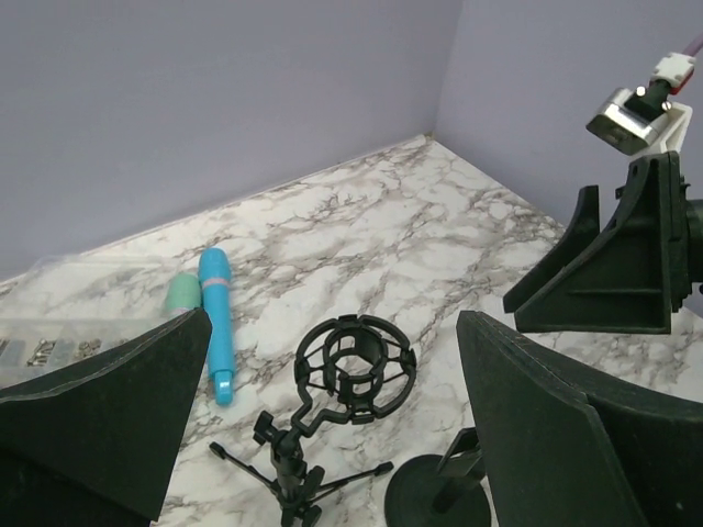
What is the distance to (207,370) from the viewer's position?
534 millimetres

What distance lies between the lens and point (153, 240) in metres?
0.684

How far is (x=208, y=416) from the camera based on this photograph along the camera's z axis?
1.626 feet

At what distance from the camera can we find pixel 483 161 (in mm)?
942

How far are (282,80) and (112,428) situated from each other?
69.2 centimetres

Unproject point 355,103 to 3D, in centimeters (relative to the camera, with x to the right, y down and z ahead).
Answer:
(0.2, -31.4, 81.5)

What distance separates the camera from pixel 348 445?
487 mm

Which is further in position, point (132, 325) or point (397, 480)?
point (132, 325)

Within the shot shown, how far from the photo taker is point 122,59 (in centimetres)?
53.3

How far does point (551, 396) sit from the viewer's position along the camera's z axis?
8.1 cm

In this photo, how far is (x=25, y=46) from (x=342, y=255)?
468mm

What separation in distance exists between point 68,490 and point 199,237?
661 millimetres

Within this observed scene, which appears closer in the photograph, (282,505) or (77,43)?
(282,505)

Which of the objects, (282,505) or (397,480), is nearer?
(282,505)

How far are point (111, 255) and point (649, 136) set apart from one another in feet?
2.248

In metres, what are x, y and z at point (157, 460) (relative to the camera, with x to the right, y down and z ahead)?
(-0.051, 0.049, 0.110)

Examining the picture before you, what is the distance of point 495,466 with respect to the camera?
0.112 m

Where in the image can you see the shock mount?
(355, 368)
